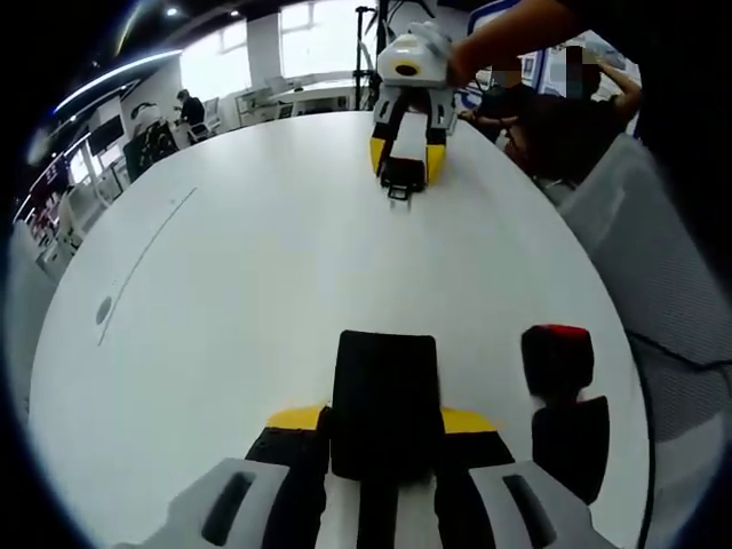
d(the surface at (430,109), the surface at (364,253)) (centimeters): 20
depth excess of the surface at (247,141) over the surface at (523,394) (centimeters): 30
distance from camera to the surface at (512,350) (centimeters): 15
the surface at (514,411) camera distance (centimeters): 12
the surface at (364,253) depth from viewpoint (centimeters): 20
the surface at (297,241) distance to camera (centimeters): 21
